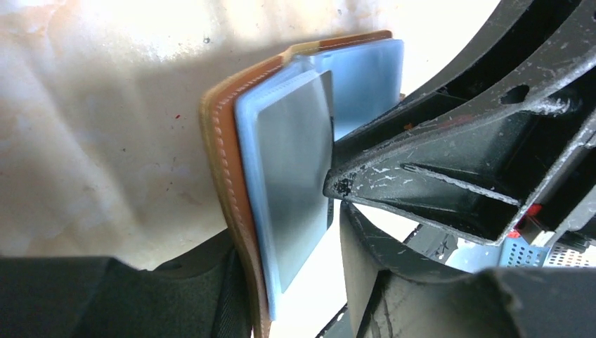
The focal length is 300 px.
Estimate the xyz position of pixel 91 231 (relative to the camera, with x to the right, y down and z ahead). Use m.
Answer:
(-0.076, 0.022, 0.108)

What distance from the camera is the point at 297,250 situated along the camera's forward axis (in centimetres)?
12.6

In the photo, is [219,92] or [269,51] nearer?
[219,92]

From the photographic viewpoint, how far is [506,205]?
12.6cm

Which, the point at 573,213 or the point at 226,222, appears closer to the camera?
the point at 226,222

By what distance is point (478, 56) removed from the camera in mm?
129

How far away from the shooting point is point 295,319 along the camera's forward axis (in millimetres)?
216

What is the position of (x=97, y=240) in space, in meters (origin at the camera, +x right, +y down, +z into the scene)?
(-0.075, 0.026, 0.110)

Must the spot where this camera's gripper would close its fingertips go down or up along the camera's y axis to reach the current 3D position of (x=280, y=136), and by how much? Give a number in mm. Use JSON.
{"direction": "up", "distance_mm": 30}

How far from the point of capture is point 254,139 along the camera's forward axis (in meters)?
0.086

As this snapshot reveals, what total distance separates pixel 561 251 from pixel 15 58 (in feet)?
2.881

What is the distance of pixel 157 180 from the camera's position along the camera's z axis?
0.392 ft

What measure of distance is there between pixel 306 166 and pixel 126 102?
6.8 cm

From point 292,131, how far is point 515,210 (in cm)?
9.7

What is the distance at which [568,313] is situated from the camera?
0.100 feet

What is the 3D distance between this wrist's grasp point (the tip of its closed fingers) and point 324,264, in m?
0.089

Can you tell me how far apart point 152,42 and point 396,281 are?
107 mm

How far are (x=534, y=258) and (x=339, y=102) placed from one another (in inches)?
29.32

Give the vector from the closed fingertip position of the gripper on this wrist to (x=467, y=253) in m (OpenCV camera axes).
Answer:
(0.268, 0.119, 0.343)

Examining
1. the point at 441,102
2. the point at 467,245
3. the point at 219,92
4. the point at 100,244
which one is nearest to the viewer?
the point at 219,92

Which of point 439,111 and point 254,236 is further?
point 439,111

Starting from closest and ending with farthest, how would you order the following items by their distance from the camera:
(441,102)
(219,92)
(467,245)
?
(219,92) < (441,102) < (467,245)

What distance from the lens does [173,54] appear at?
0.110 meters

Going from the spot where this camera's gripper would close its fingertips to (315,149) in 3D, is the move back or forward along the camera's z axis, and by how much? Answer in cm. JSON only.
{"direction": "back", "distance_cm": 2.3}

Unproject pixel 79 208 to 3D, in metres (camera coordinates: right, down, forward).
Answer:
(-0.077, 0.014, 0.103)

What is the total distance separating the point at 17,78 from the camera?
0.276ft

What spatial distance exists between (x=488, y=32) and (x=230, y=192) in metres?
0.131
